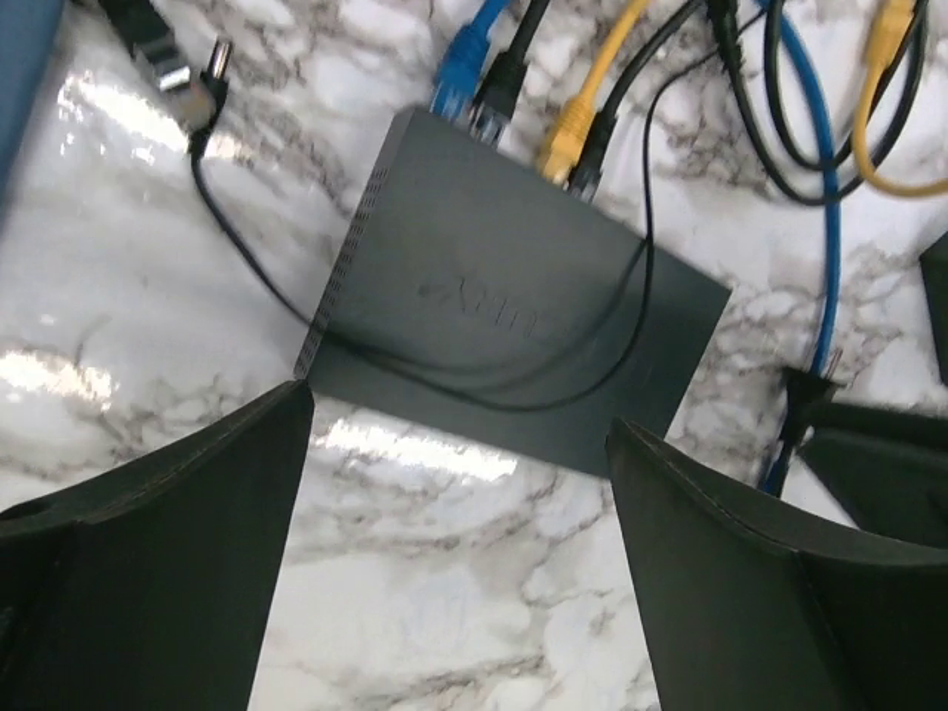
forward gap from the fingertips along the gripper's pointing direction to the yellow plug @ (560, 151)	11.5 centimetres
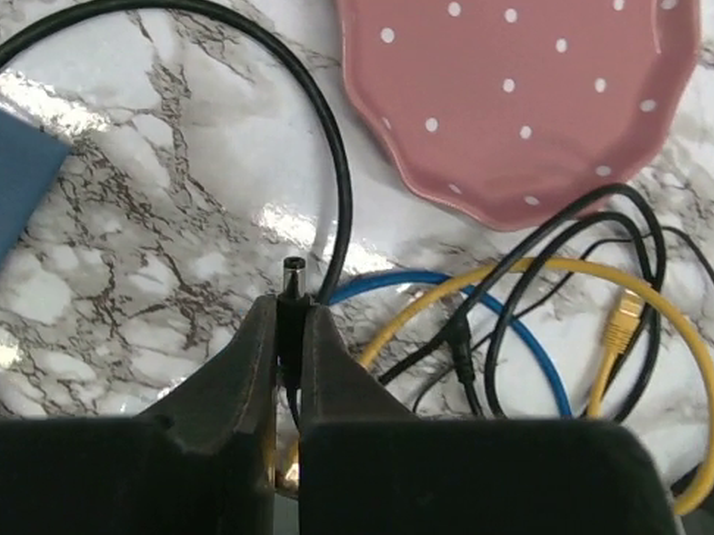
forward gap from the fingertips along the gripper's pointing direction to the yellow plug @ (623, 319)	9.1 centimetres
